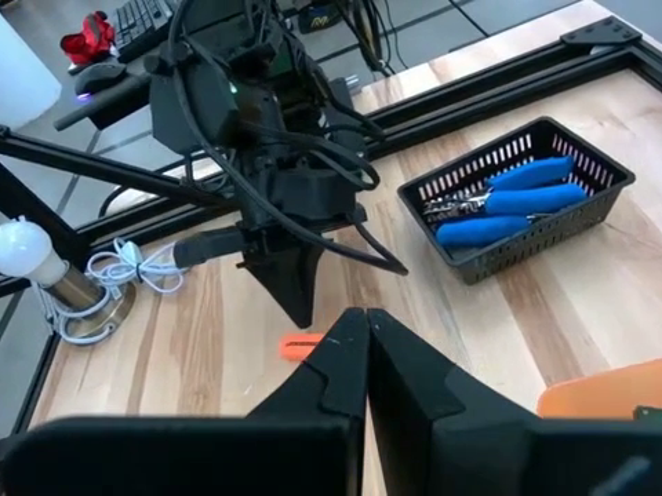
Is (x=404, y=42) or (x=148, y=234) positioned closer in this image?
(x=148, y=234)

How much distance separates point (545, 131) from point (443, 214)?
0.411 ft

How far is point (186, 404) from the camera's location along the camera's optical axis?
0.41 m

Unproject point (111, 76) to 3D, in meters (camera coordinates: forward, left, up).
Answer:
(0.885, 0.442, 0.345)

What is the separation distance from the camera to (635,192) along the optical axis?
39.5 centimetres

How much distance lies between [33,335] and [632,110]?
7.400 feet

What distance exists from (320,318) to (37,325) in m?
2.04

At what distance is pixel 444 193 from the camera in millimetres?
437

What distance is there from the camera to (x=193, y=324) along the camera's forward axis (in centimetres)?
47.8

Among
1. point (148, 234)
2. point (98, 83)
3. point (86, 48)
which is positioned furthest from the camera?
point (86, 48)

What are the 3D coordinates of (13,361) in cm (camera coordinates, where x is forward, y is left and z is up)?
(186.6, 135.8, -48.6)

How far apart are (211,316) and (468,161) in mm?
305

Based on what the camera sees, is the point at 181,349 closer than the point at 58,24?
Yes

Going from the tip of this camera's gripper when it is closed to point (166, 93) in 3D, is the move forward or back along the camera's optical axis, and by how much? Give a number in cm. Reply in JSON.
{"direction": "forward", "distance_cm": 19.3}

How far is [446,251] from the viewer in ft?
1.25

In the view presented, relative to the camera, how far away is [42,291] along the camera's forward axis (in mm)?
524

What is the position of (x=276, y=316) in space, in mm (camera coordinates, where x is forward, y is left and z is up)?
(446, 55, -68)

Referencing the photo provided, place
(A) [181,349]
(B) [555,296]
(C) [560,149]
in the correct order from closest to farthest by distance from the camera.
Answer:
(B) [555,296] < (C) [560,149] < (A) [181,349]

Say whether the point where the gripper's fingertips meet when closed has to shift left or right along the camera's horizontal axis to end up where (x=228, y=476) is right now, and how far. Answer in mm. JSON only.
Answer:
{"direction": "left", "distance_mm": 17}

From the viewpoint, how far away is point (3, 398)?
1.73m

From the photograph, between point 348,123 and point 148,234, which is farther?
point 148,234

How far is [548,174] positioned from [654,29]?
2.13 metres

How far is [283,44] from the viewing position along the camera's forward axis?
41.7 cm

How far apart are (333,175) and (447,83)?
0.32m

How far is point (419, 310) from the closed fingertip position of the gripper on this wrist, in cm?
29.6

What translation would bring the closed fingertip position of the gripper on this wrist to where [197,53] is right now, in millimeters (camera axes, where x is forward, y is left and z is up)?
(184, 97, 148)

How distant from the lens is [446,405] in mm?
62
